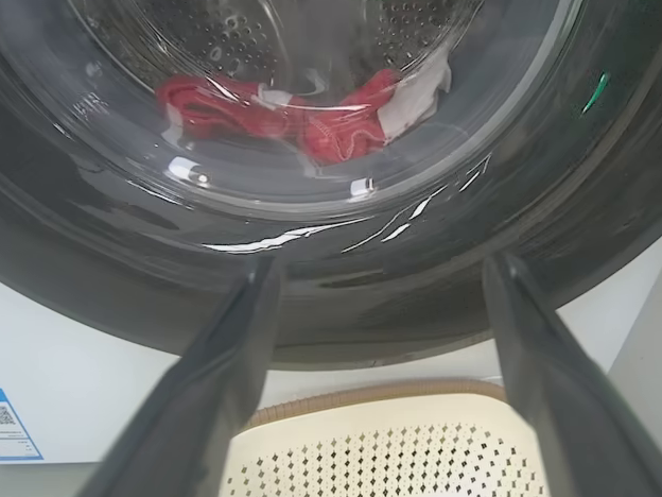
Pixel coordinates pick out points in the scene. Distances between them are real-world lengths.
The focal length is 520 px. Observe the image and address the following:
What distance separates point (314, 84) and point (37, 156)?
168 mm

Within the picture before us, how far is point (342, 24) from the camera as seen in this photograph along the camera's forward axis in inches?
12.37

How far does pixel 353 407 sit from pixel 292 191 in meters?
0.187

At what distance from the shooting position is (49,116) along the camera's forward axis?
289 millimetres

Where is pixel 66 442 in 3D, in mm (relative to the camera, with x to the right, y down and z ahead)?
(-222, 162, 474)

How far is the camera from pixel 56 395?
432 mm

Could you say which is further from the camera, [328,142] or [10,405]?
[10,405]

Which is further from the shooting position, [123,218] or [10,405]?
[10,405]

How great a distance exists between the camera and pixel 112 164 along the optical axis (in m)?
0.308

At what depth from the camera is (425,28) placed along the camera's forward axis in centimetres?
30.6

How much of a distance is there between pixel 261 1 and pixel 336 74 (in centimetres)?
6.6

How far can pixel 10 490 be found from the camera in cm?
50.4

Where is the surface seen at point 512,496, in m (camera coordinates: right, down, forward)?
(0.152, 0.206, 0.438)

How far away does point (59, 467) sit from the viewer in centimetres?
51.7

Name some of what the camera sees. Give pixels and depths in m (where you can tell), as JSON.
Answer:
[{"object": "clothes", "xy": [299, 116], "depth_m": 0.344}, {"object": "washing machine door", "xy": [660, 80]}]

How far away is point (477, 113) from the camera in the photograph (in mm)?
288

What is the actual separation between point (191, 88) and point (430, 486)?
389 millimetres
